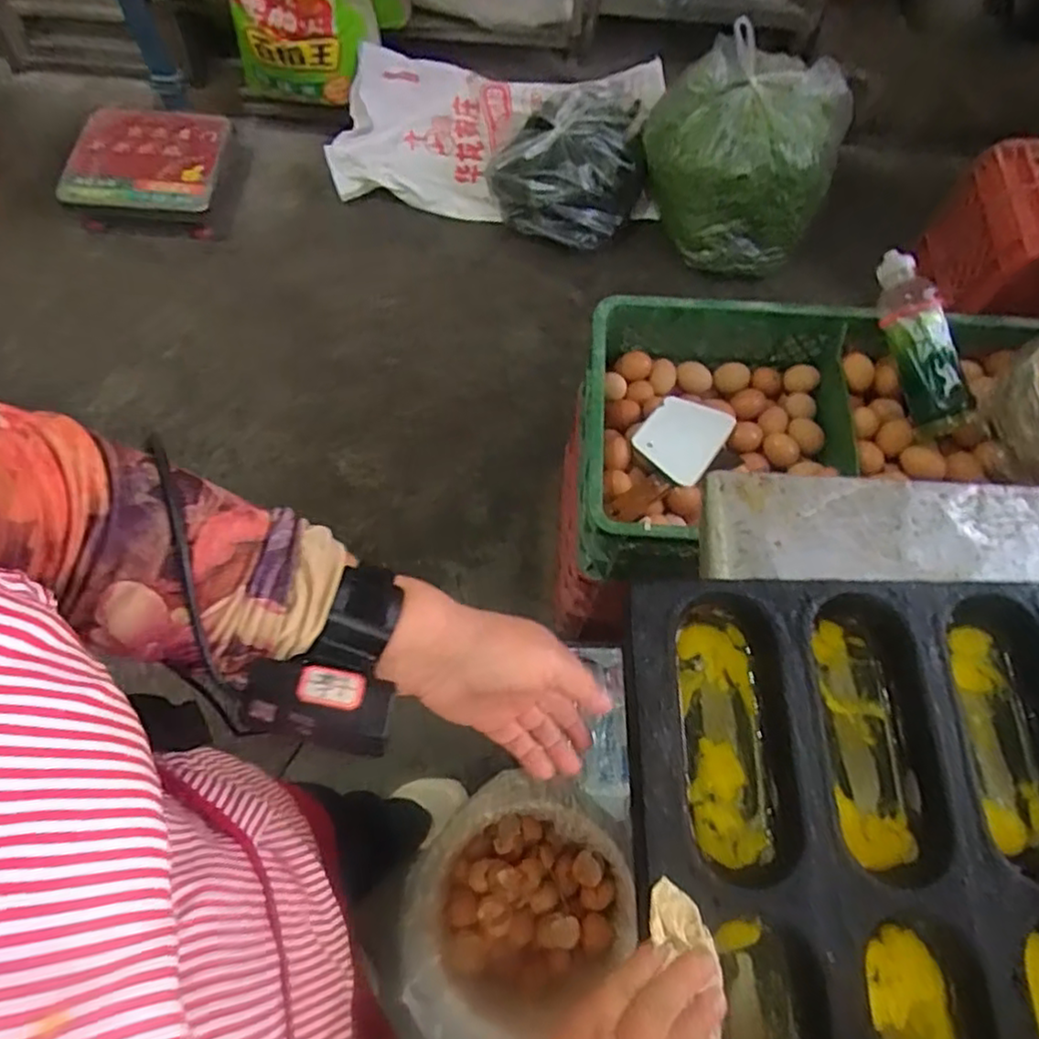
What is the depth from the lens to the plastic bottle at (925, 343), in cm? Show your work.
Opposite edges: (890, 249), (950, 432)
Actual span across the view ≈ 23.5 cm
Span in pixels = √((950 - 890)² + (432 - 249)²) = 193 px
Focal length ≈ 680 px
Depth = focal length · actual span / span in pixels = 680 · 23.5 / 193 = 82.8 cm
